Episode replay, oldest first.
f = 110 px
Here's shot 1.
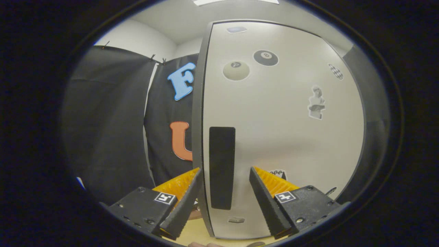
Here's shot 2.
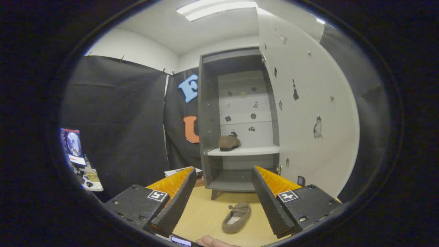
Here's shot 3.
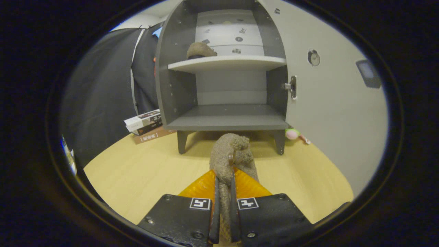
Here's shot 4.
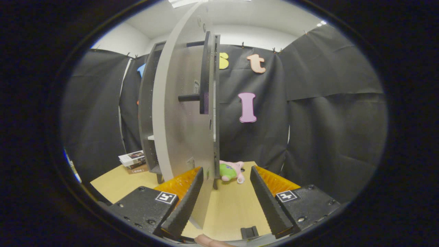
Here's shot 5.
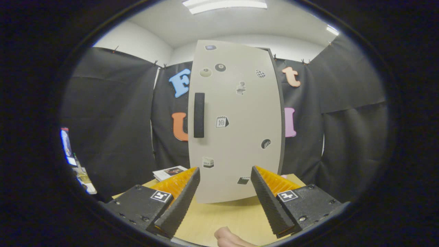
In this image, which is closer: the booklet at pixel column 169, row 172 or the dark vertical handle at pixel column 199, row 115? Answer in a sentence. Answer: Between the booklet at pixel column 169, row 172 and the dark vertical handle at pixel column 199, row 115, the lens is nearest to the dark vertical handle.
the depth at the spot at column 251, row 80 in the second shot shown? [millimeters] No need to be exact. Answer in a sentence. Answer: The distance between the camera and the spot at column 251, row 80 in the second shot shown comes out to 671 mm.
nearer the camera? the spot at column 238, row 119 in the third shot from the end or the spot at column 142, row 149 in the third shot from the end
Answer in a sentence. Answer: Of the spot at column 238, row 119 in the third shot from the end and the spot at column 142, row 149 in the third shot from the end, nearest the camera position is the spot at column 238, row 119 in the third shot from the end.
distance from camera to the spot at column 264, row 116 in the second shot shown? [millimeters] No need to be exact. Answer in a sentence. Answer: Along the camera's viewing axis, the spot at column 264, row 116 in the second shot shown is 644 mm out.
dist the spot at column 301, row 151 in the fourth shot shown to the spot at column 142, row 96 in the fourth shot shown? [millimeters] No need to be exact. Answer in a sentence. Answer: The direct distance between the spot at column 301, row 151 in the fourth shot shown and the spot at column 142, row 96 in the fourth shot shown works out to 1231 mm.
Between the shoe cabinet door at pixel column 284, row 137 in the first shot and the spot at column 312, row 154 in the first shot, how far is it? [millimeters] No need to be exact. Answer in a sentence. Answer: In the real scene, the spot at column 312, row 154 in the first shot and the shoe cabinet door at pixel column 284, row 137 in the first shot are separated by 67 mm, point to point.
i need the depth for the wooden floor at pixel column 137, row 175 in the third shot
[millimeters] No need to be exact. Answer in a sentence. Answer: Looking through the camera, the wooden floor at pixel column 137, row 175 in the third shot is about 233 mm away.
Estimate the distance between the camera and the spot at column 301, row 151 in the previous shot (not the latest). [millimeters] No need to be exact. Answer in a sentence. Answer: Seen from the camera, the spot at column 301, row 151 in the previous shot (not the latest) lies at a depth of 752 mm.
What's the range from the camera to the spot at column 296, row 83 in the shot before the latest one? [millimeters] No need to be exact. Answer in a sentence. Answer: The camera sees the spot at column 296, row 83 in the shot before the latest one at a depth of 747 mm.
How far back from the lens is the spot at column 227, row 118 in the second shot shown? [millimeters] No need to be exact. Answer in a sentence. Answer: The camera sees the spot at column 227, row 118 in the second shot shown at a depth of 706 mm.
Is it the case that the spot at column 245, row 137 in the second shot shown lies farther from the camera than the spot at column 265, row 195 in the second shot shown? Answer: Yes
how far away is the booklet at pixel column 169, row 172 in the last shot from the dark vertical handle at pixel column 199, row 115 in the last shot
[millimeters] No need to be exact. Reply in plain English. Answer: Straight-line distance, the dark vertical handle at pixel column 199, row 115 in the last shot to the booklet at pixel column 169, row 172 in the last shot: 676 mm.
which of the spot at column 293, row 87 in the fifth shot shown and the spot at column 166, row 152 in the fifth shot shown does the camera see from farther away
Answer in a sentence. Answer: Depth comparison of the spot at column 293, row 87 in the fifth shot shown and the spot at column 166, row 152 in the fifth shot shown: the farther is the spot at column 166, row 152 in the fifth shot shown.
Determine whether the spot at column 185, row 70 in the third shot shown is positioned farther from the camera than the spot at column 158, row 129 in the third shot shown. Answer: No
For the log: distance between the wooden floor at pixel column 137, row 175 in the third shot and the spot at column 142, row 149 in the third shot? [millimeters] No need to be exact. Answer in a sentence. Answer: The spot at column 142, row 149 in the third shot lies at a distance from the wooden floor at pixel column 137, row 175 in the third shot of about 177 mm.
